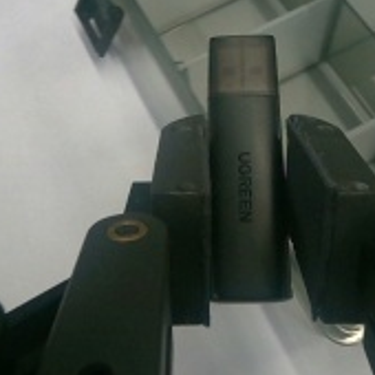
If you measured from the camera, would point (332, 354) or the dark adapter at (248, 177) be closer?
The dark adapter at (248, 177), by the look of it.
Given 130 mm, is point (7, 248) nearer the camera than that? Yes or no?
no
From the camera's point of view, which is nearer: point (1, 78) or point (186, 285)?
Pretty sure it's point (186, 285).
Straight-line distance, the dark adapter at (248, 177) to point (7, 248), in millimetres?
I'd say 124 mm.
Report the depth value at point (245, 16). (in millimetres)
Point (245, 16) sits about 210 mm away.
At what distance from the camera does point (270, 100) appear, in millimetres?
Around 100 mm.
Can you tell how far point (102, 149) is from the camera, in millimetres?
That's 198 mm.
